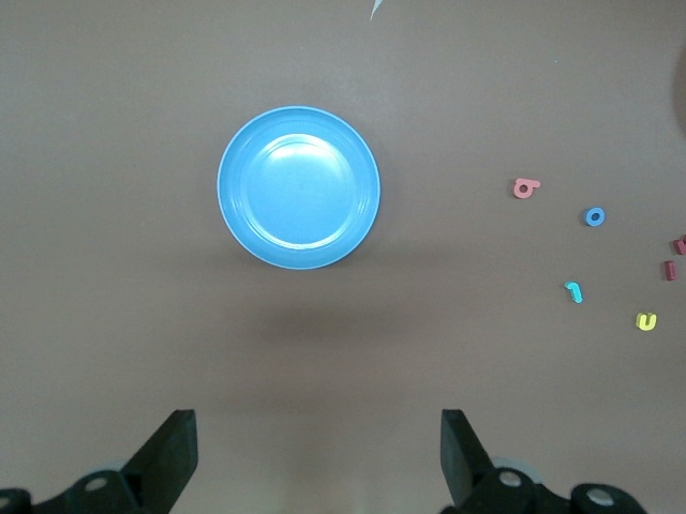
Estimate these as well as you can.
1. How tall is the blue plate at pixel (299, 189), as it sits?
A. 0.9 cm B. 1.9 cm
B
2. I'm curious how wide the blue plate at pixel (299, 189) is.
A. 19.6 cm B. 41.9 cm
A
